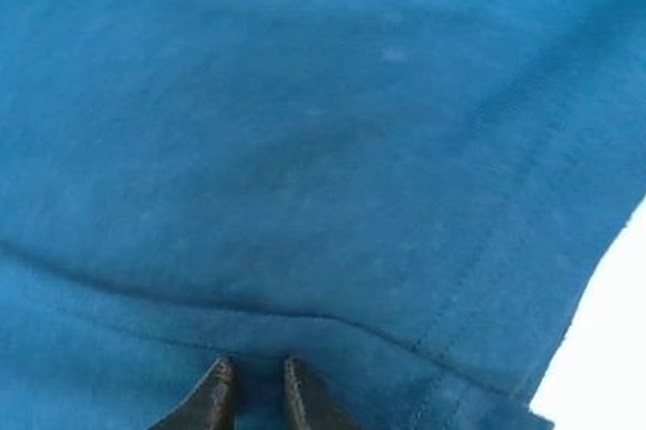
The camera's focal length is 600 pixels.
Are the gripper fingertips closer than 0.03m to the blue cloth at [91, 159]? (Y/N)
N.
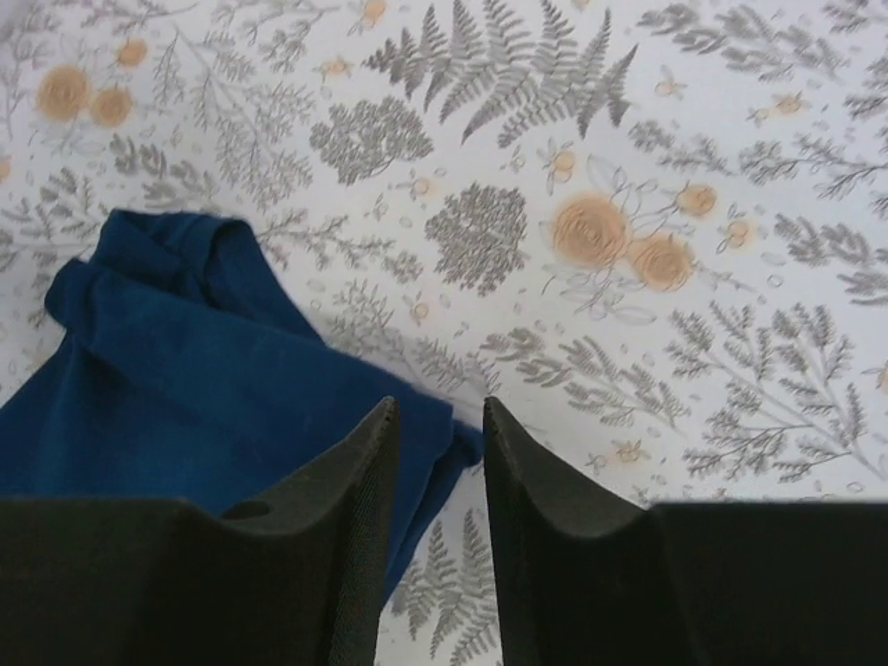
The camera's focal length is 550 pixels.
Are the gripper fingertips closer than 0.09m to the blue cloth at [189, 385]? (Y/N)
N.
